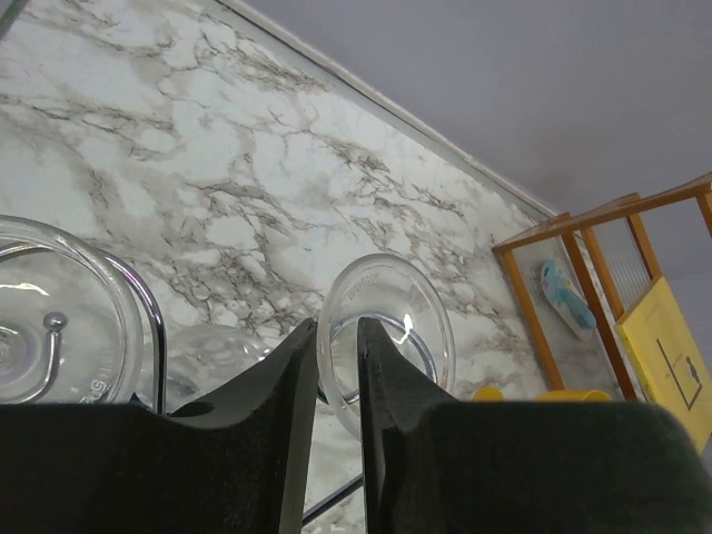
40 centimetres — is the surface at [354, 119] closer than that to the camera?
No
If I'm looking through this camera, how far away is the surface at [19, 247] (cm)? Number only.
11.5
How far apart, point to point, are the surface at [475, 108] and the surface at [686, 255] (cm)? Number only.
56.2
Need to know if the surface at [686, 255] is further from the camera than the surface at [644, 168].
Yes
